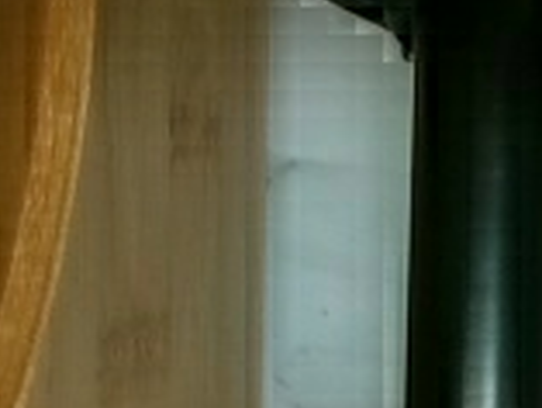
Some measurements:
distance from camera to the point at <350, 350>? Maybe 23.6 cm.
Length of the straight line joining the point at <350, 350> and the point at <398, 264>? They're about 2.2 cm apart.
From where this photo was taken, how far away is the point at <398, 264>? Close to 23.4 cm.
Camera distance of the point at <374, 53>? Its depth is about 23.7 cm.
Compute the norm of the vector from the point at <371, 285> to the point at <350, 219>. Roughly 1.5 cm.
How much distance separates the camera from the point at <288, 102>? Roughly 24.2 cm from the viewpoint.
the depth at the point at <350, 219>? Roughly 23.7 cm.
